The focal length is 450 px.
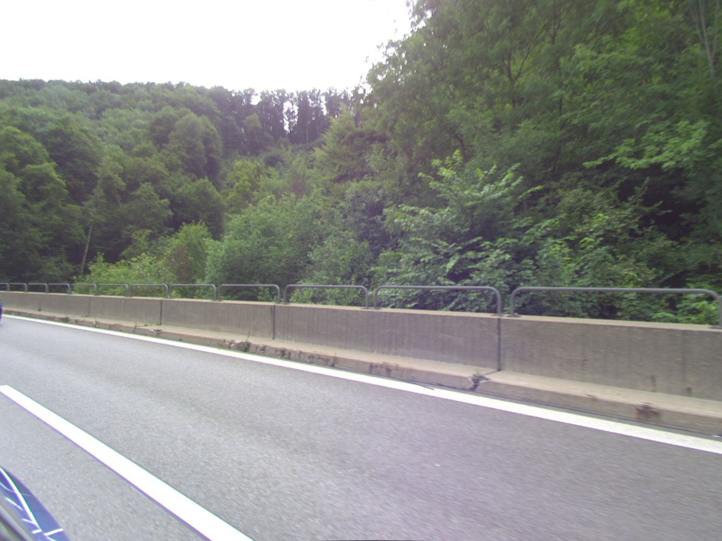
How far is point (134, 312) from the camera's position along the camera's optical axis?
13662 mm

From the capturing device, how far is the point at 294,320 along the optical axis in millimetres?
8866

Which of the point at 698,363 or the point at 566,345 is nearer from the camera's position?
the point at 698,363

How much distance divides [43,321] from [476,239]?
15.6 m

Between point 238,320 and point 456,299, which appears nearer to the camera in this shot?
point 238,320

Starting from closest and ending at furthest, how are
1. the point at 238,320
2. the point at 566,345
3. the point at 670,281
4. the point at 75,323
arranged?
the point at 566,345 → the point at 238,320 → the point at 670,281 → the point at 75,323

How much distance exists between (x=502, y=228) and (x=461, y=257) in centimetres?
267

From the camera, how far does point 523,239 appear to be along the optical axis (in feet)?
42.1

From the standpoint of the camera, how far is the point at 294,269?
30316mm

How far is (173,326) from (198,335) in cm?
185

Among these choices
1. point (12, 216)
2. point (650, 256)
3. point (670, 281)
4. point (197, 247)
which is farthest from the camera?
point (12, 216)

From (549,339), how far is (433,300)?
7103 mm

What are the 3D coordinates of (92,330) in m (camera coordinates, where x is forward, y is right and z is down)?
(13.64, -7.96, 1.72)

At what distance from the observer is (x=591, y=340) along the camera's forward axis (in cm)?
523

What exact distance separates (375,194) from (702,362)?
16316 millimetres

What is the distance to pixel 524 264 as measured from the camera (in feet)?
39.0

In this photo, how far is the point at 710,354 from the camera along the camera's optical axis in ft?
14.5

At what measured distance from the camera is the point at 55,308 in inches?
705

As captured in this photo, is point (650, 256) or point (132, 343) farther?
point (650, 256)

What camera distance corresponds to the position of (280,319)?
30.2ft

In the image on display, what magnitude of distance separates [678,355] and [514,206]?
30.9 feet

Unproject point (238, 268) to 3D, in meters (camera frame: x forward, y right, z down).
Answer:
(29.24, -7.88, -0.15)

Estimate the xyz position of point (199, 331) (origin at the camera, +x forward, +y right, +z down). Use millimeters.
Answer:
(11255, -3987, 1470)
